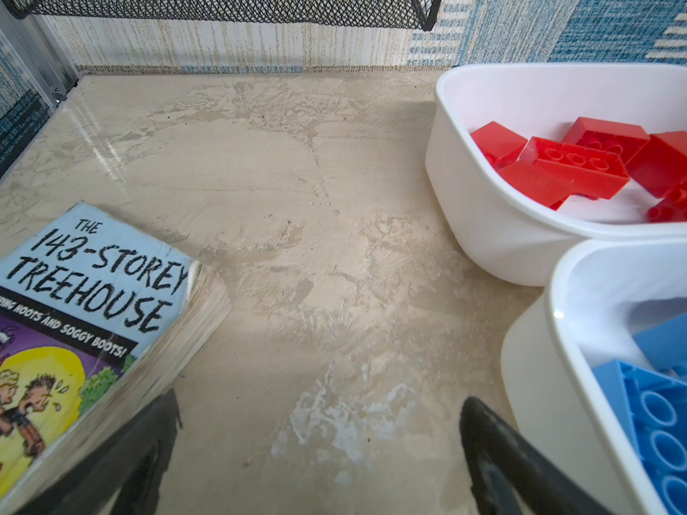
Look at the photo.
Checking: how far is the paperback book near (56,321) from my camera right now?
13.1 centimeters.
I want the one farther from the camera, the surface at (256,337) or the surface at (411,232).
The surface at (411,232).
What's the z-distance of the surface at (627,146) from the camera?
25.7 centimeters.
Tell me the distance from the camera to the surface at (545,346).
12.1 centimeters.
